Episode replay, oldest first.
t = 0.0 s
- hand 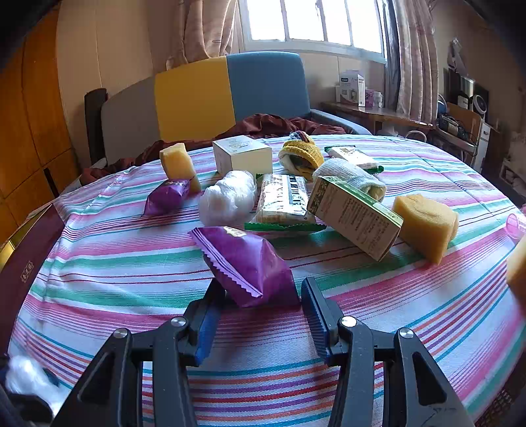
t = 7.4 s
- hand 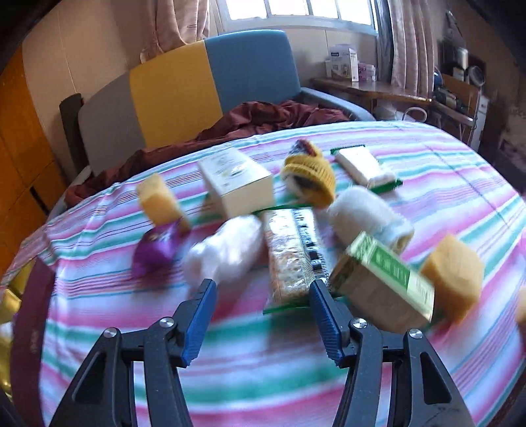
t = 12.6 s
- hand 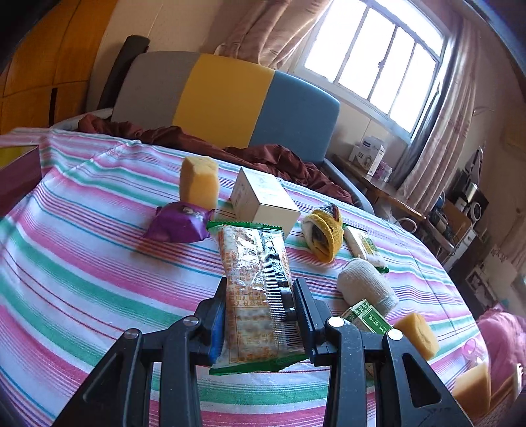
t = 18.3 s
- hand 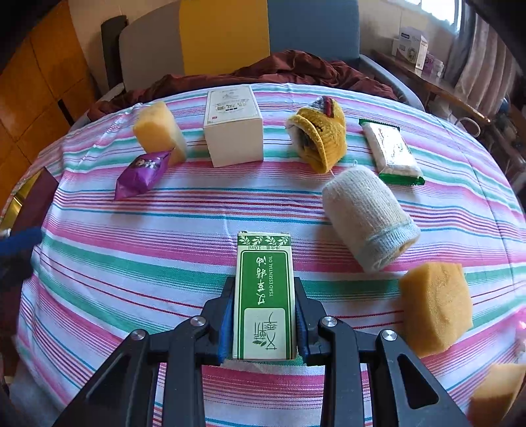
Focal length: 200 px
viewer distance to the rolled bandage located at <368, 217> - 11.0 centimeters
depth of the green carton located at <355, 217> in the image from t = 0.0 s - 13.5 centimeters
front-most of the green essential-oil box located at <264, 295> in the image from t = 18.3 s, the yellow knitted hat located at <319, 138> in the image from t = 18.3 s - the green essential-oil box
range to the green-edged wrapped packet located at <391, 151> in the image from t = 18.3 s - 17.4 centimeters
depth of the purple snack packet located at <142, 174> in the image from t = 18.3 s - 15.0 centimeters
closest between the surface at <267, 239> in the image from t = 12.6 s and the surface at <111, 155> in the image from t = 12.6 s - the surface at <267, 239> in the image from t = 12.6 s
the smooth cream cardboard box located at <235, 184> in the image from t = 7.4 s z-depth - 17.8 centimeters
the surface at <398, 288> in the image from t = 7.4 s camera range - 9.5 centimeters
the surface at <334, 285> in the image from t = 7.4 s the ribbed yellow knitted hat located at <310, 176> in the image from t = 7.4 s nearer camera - the surface at <334, 285> in the image from t = 7.4 s
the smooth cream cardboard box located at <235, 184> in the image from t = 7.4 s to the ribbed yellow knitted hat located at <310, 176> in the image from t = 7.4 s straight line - 7.9 centimeters
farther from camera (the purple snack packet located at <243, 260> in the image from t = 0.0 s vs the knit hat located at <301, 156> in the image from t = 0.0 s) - the knit hat
